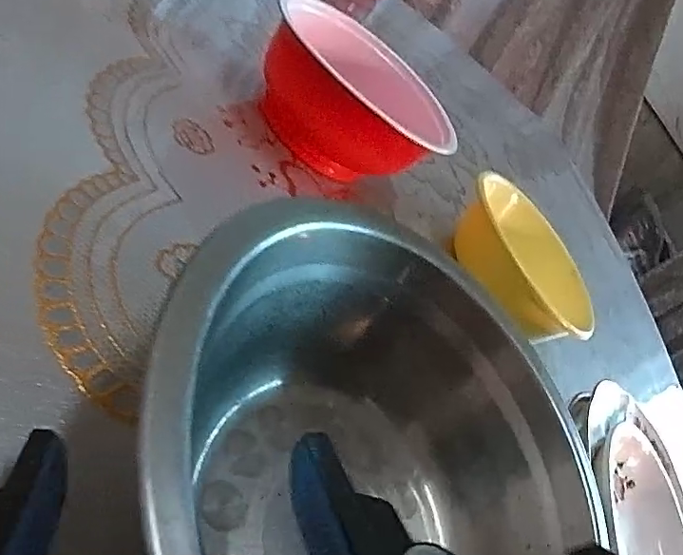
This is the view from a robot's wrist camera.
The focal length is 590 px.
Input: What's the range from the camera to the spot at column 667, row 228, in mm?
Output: 2668 mm.
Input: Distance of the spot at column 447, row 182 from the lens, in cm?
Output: It's roughly 41.5 cm from the lens.
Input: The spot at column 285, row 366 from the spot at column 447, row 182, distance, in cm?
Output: Around 27.6 cm.
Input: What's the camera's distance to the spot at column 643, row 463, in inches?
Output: 12.3 in, roughly.
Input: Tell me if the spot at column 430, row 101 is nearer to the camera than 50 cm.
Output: Yes
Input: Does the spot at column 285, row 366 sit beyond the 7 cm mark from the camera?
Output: Yes
